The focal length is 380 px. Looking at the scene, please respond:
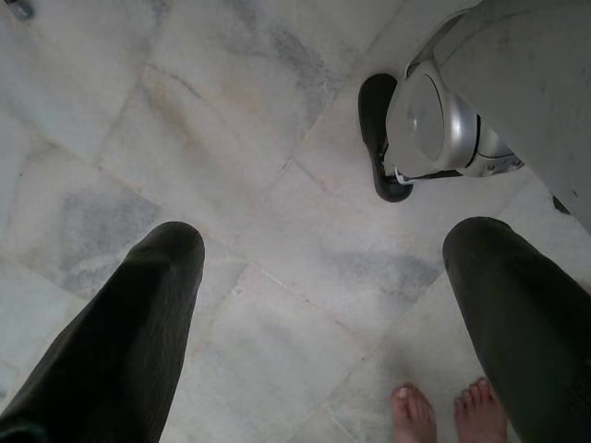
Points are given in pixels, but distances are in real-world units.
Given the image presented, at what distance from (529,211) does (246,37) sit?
51.3 centimetres

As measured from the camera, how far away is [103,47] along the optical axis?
1.887 ft

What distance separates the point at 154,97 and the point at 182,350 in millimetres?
583

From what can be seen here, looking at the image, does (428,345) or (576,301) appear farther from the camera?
(428,345)

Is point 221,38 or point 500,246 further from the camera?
point 221,38

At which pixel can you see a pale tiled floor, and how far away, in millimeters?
[230, 138], 593 millimeters

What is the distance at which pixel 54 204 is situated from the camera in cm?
65.0

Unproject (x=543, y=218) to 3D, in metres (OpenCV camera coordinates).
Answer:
(0.387, -0.003, 0.580)

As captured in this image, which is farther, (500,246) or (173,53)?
(173,53)

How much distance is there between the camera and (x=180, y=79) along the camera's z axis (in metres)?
0.58

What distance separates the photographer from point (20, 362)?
2.443 ft

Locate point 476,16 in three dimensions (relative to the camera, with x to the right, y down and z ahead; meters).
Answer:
(0.086, -0.098, 0.177)

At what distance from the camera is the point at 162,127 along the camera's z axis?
0.60 metres

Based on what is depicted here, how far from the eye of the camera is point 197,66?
1.869 ft

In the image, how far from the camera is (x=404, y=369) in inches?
26.11

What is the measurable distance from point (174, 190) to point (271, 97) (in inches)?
8.70

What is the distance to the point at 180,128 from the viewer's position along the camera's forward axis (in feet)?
1.95

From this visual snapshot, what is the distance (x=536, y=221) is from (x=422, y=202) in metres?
0.18
